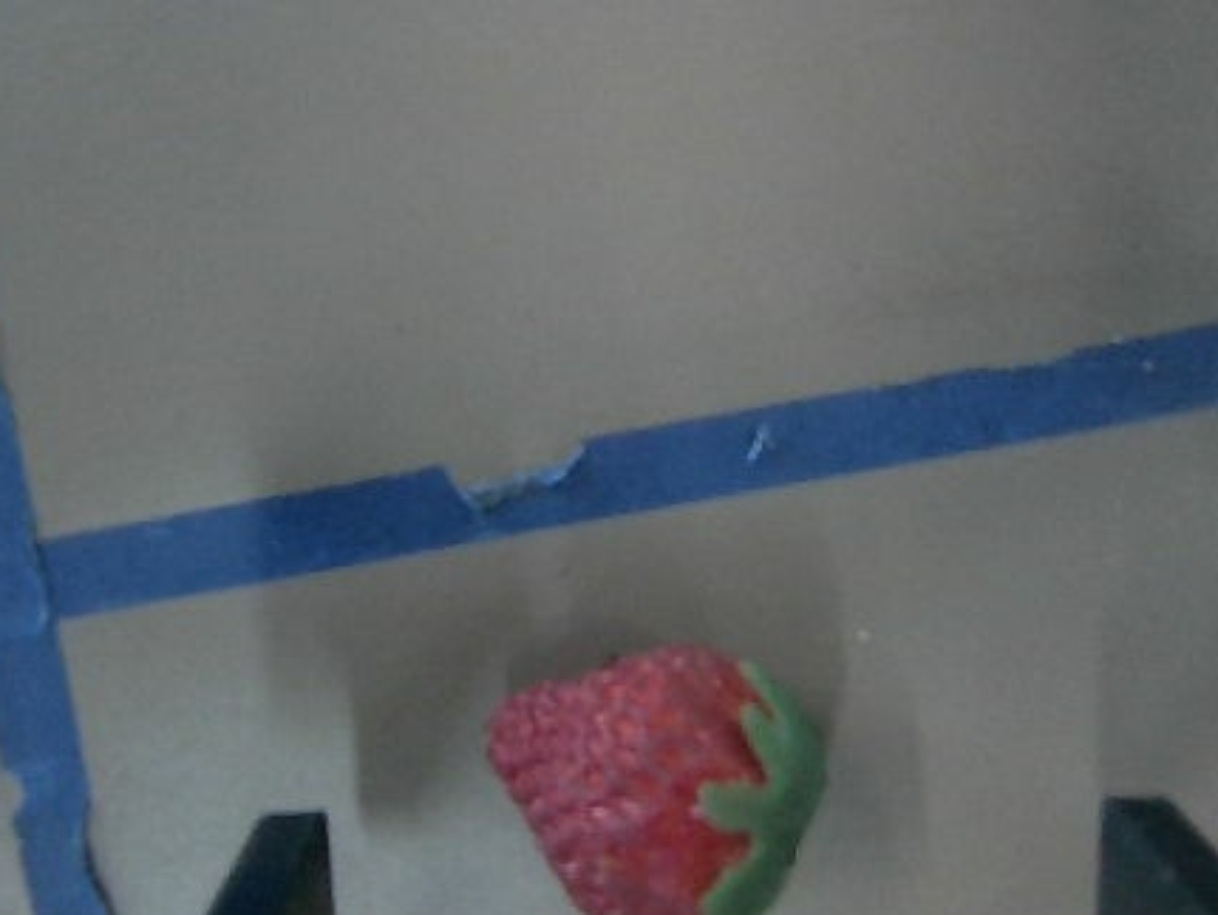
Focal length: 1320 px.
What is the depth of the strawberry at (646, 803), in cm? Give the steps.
Physical size ≈ 3.0 cm
Endpoints: (548, 861), (800, 714)
Apparent size = √((800 - 548)² + (861 - 714)²) = 292 px
Distance from the camera = focal length × physical size / apparent size = 1320 × 3.0 / 292 = 13.6 cm
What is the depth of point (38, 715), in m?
0.157
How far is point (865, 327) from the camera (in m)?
0.157
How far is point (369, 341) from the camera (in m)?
0.156
